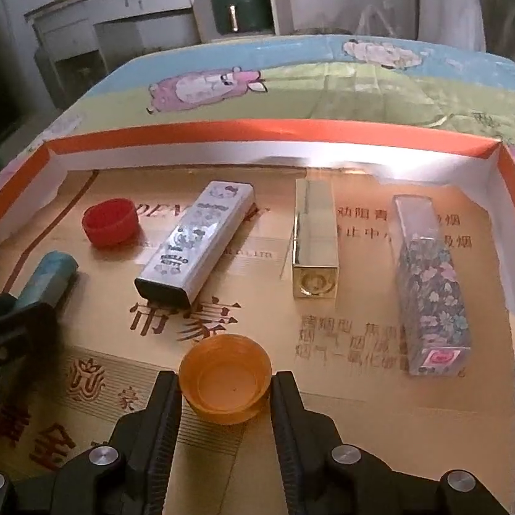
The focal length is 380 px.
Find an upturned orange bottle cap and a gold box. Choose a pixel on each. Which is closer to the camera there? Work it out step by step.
Upturned orange bottle cap: pixel (226, 399), depth ≈ 12.0 cm
Gold box: pixel (316, 244), depth ≈ 14.6 cm
Compare the depths: 12.0 < 14.6
Closer to the camera: upturned orange bottle cap
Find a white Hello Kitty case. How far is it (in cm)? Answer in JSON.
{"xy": [196, 244], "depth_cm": 16.4}
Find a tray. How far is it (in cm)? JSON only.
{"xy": [273, 140], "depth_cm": 20.2}
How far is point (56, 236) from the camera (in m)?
0.210
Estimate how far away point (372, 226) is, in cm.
17.0
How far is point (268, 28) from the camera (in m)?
1.323
